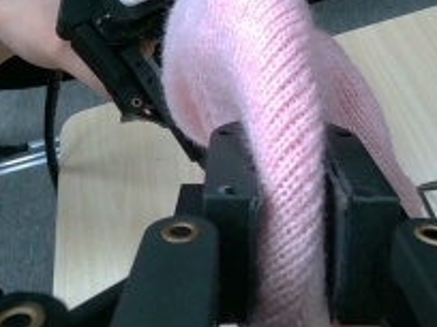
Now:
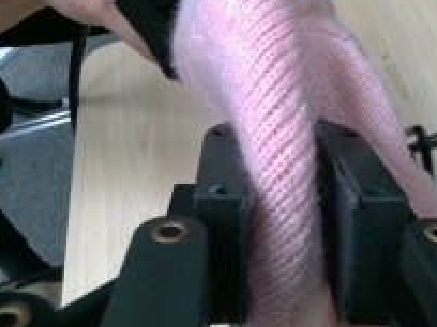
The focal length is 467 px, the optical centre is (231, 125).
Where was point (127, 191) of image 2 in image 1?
[107, 249]
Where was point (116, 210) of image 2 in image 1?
[98, 267]
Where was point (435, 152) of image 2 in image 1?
hidden
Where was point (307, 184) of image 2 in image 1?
moved
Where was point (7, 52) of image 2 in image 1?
out of view
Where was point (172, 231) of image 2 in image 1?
on the gripper
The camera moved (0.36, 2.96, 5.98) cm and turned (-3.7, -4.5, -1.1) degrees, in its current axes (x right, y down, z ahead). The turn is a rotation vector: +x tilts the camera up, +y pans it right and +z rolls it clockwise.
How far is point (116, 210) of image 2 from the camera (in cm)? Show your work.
Same point in image 1: (98, 267)
Lens distortion: small
Corrected for the turn = (98, 267) rotated by (3.7, 4.5, 1.1) degrees = (136, 230)
Parallax in x = 136 − 116 = 20 px
Pixels from centre = 136 − 231 = -95 px
Depth = (focal length × move right − pixels from centre × move ahead) / parallax = (467 × 0.36 − (-95) × 5.98) / 20 = (168.12 − (-568.1)) / 20 = 736.22 / 20 = 36.8 cm
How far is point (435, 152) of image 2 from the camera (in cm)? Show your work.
Same point in image 1: hidden, so can't triangulate
Estimated depth ≈ 32.6 cm
